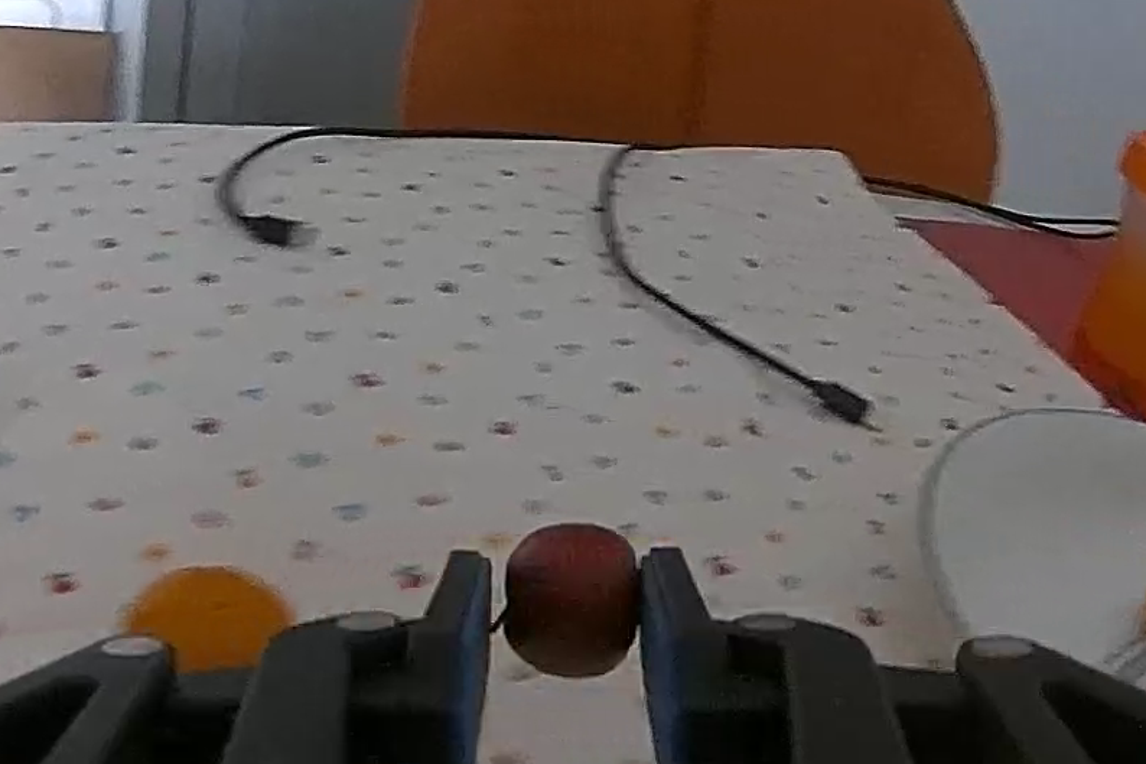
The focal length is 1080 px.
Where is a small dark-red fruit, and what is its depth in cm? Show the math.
Location: (572, 602)
Edge pixels: (564, 677), (578, 523)
Size in the image = sqrt((578 - 564)**2 + (677 - 523)**2) = 155 px
Physical size ~ 2.1 cm
Distance = focal length * physical size / size in the image = 1080 * 2.1 / 155 = 14.6 cm
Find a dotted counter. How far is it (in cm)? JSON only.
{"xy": [295, 340], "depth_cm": 33.8}
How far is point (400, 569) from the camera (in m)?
0.261
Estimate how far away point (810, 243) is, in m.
0.506
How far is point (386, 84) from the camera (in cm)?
167.5
